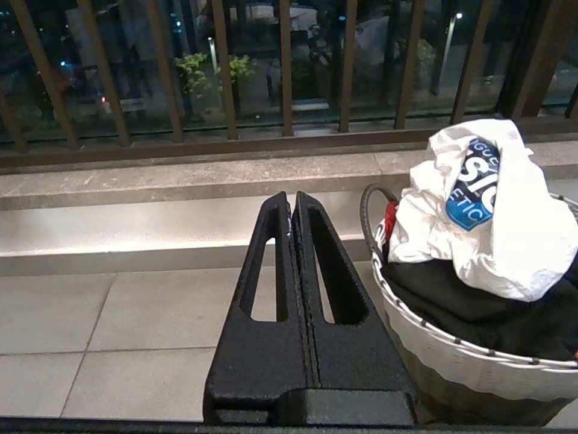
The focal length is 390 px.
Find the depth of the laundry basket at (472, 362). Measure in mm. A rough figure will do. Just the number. 495
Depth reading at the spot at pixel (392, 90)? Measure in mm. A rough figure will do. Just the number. 899
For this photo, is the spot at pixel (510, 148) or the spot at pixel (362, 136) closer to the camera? spot at pixel (510, 148)
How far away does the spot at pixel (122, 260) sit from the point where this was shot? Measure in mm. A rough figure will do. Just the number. 1002
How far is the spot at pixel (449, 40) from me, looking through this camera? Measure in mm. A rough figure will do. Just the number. 848
